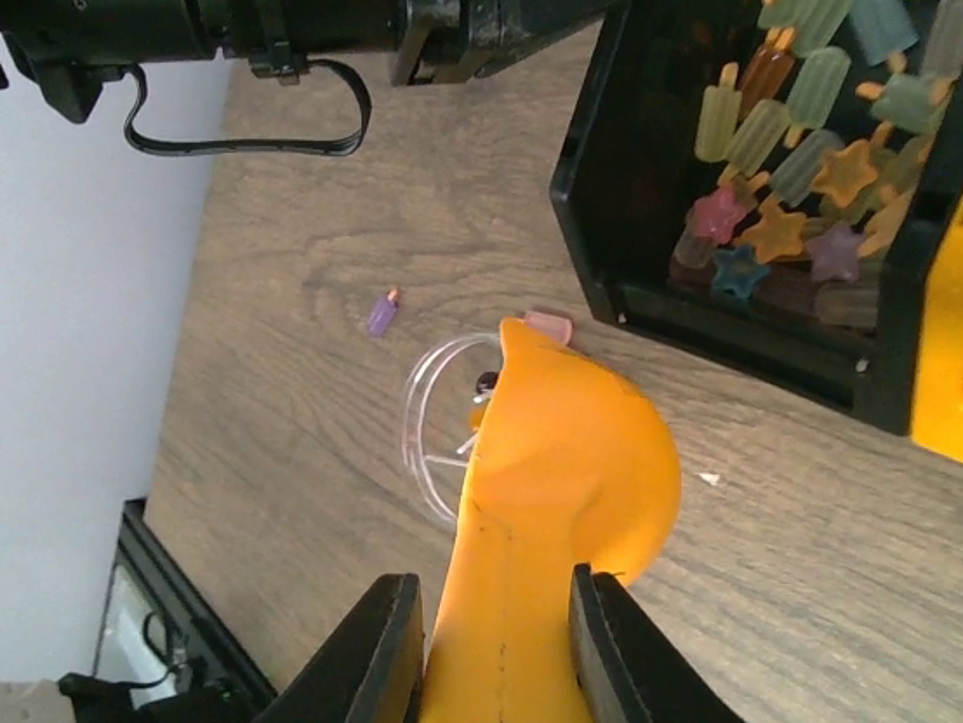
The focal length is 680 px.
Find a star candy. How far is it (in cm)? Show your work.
Pixel: (831, 249)
Opposite edges: (834, 225), (834, 277)
Span in pixels = 277 - 225 = 52 px
True span ≈ 1.8 cm
Depth = focal length · true span / span in pixels = 680 · 1.8 / 52 = 23.5 cm
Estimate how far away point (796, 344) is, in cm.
20.6
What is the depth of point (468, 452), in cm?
36.3
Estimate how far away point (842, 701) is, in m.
0.230
